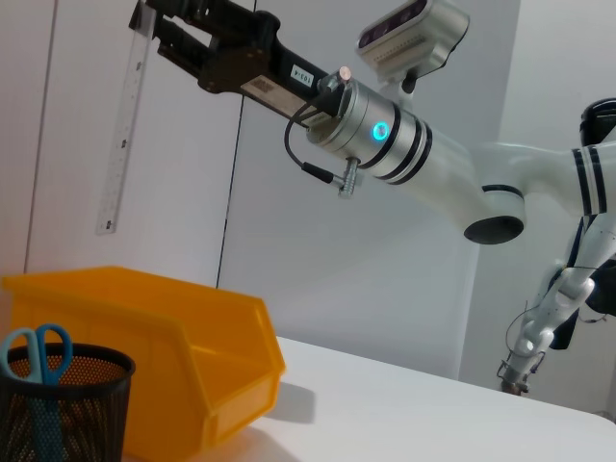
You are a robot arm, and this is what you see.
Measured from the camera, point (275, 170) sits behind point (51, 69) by 361 mm.
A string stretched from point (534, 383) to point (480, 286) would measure 431 mm.
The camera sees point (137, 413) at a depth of 458 mm.
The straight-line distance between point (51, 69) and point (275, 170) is 417 mm.
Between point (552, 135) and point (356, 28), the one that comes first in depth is point (356, 28).
